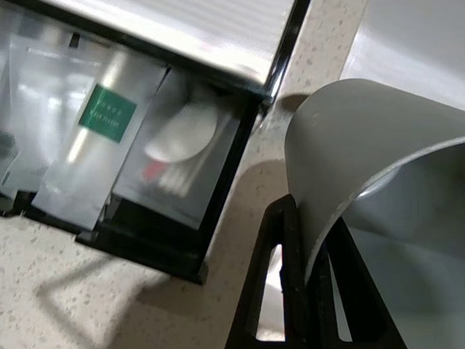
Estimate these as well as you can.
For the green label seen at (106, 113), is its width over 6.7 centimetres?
no
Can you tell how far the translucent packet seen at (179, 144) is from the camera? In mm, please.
Approximately 294 millimetres.
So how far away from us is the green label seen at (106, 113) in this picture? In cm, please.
27.3 centimetres from the camera.
